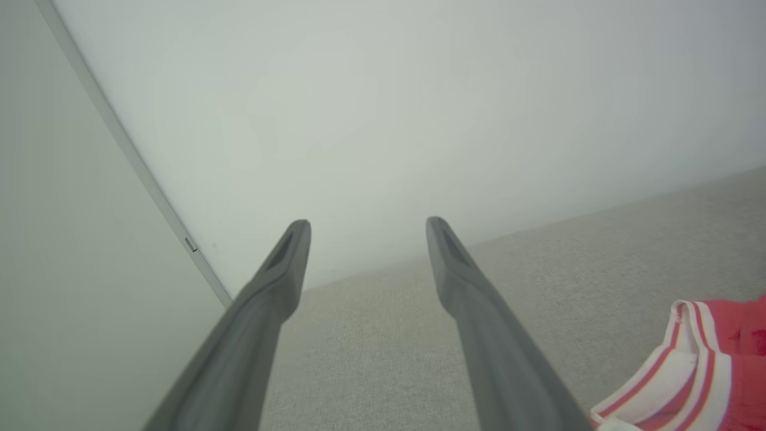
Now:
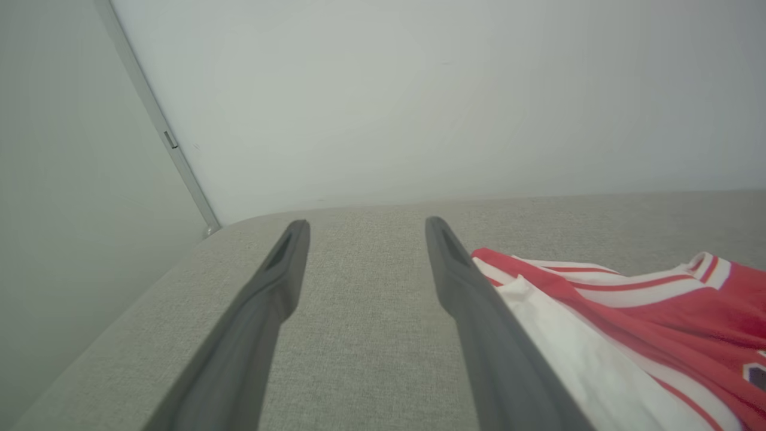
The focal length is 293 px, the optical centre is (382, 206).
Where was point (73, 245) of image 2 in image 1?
[121, 360]
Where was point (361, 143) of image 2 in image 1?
[362, 216]
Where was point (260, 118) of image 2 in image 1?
[271, 211]
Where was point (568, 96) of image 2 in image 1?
[521, 149]
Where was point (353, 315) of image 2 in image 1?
[401, 363]
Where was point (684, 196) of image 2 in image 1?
[629, 210]
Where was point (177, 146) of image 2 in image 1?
[197, 249]
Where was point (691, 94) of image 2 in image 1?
[615, 127]
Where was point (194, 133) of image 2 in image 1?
[212, 235]
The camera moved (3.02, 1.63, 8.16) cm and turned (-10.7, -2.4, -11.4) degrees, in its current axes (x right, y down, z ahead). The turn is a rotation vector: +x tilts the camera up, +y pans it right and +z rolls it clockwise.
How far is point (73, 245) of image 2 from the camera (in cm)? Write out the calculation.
Match in image 1: (121, 360)
Lens distortion: too large to triangulate
Estimated depth ~ 41.2 cm
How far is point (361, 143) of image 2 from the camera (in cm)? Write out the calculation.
Match in image 1: (362, 216)
Lens distortion: small
With the camera's turn undone = (362, 216) rotated by (10.7, 2.4, 11.4) degrees = (378, 158)
Disparity in x = 378 - 361 = 17 px
Pixels from centre = 378 - 382 = -4 px
Depth = (focal length * move right - pixels from centre * move ahead) / disparity = (293 * 3.02 - (-4) * 8.16) / 17 = (884.86 - (-32.64)) / 17 = 917.5 / 17 = 54.0 cm
